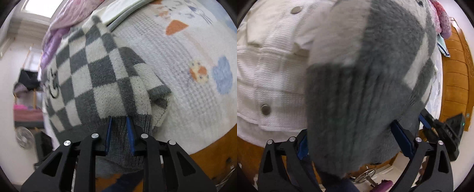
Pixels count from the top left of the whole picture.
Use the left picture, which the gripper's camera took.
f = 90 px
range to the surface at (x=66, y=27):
47 cm
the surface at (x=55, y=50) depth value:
59 cm
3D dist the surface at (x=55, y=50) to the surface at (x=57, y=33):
16 cm
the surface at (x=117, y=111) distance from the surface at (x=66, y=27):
77 cm
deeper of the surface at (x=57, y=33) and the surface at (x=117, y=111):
the surface at (x=57, y=33)
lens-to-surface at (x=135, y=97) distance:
12 cm
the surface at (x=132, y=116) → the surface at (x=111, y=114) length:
3 cm
